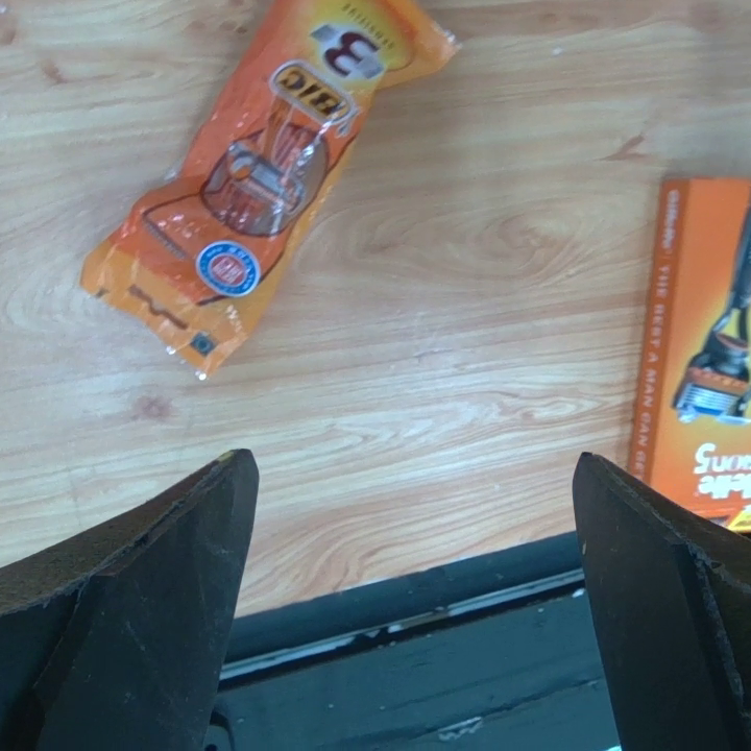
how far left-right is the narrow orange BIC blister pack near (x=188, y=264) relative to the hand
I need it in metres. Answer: left 0.094 m
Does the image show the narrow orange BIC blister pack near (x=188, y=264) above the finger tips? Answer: yes
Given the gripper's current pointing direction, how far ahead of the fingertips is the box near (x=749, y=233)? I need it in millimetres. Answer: 199 mm
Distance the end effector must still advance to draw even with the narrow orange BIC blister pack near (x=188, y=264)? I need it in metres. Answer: 0.131 m
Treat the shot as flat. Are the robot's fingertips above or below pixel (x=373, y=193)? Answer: below
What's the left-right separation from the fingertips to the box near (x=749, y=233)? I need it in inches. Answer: right 6.6 in
